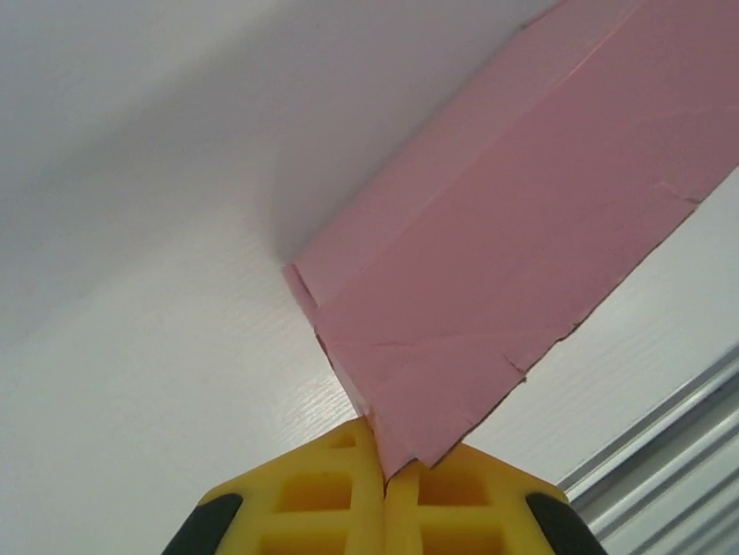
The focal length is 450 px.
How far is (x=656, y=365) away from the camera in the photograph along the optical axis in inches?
9.84

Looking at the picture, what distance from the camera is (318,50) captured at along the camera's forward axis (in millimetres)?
182

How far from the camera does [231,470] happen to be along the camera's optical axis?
0.208 m

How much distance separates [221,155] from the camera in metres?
0.182

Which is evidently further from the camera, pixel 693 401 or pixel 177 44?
pixel 693 401

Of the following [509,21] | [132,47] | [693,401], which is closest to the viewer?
[132,47]

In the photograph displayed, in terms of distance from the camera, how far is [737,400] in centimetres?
26.5

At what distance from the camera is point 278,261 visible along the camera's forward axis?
19.5 centimetres

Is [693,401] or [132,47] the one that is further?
[693,401]

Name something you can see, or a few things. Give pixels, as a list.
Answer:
- paper box (508,266)

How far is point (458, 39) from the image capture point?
19.3cm

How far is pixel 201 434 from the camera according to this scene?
0.202 m

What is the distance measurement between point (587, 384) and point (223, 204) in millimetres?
206

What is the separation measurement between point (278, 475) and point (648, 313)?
0.239 m

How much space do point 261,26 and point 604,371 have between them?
236 millimetres

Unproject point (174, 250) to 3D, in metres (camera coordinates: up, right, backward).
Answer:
(0.011, -0.078, -0.185)

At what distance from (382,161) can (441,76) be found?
0.145ft

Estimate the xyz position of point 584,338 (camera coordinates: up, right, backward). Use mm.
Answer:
(-32, 115, -236)
